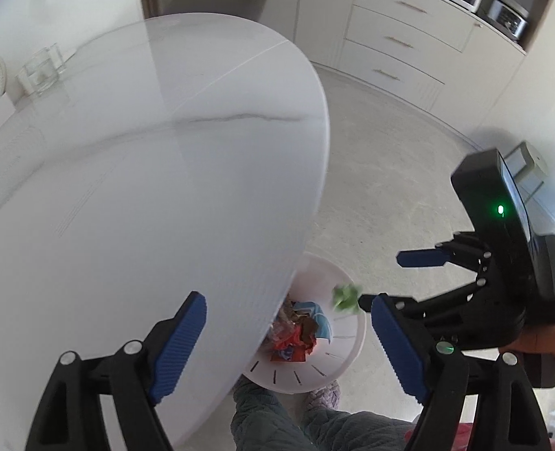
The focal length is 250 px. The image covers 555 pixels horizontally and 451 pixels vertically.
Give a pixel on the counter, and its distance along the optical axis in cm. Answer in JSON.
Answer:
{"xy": [130, 173], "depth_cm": 24.5}

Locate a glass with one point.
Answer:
(42, 71)

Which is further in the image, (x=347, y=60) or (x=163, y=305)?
(x=347, y=60)

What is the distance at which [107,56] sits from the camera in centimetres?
42.4

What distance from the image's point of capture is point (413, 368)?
6.6 cm

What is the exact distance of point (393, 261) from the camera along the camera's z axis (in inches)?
39.37

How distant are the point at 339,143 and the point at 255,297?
4.150 feet

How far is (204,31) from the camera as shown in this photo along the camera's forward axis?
1.486 feet

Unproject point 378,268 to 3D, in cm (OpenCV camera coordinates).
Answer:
(42.3, 17.6, 98.1)

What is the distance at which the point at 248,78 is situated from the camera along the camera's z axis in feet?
1.099

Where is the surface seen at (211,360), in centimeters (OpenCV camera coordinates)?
(-5.2, 10.3, 16.8)

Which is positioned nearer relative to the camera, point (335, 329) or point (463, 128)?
point (335, 329)

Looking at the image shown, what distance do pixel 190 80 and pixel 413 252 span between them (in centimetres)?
38.7

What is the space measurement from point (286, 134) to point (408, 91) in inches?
69.16

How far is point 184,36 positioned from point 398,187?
116.0 cm

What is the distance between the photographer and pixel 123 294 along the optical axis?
0.610ft

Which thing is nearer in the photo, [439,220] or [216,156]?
[216,156]

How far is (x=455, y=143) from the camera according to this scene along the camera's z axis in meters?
1.438

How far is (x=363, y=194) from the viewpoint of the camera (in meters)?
1.149
